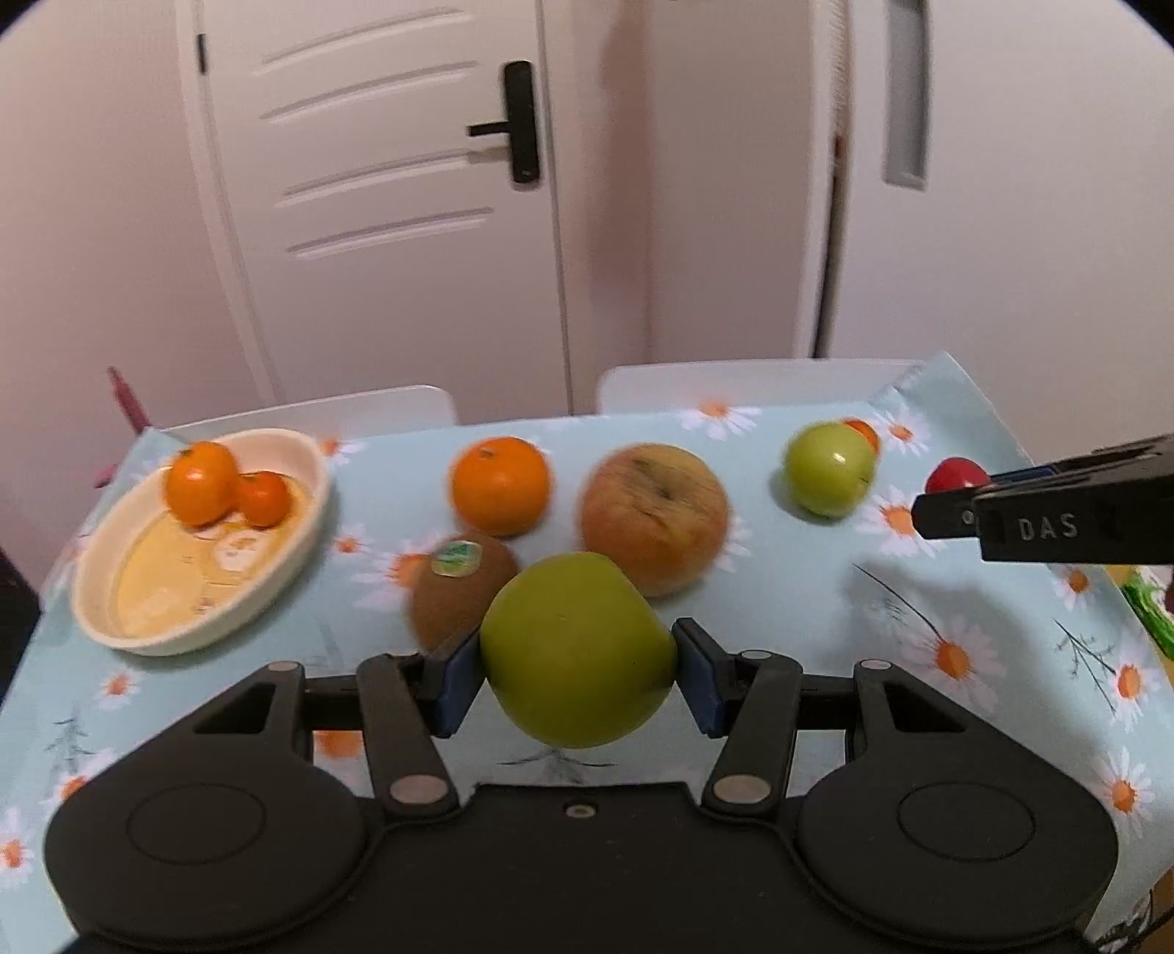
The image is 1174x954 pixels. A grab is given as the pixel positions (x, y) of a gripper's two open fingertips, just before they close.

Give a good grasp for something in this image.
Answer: [[762, 475], [889, 492]]

